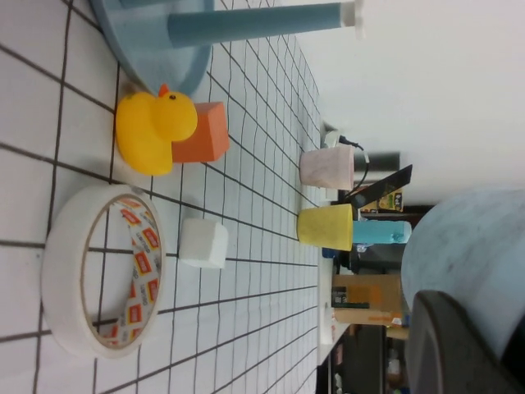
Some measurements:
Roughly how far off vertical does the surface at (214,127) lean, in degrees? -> 88°
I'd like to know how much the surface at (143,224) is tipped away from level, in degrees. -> 90°
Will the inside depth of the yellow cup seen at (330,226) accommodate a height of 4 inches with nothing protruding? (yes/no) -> no
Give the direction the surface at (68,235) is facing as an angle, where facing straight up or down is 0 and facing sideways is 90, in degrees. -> 75°
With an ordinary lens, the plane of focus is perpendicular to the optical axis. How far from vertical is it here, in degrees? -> 15°
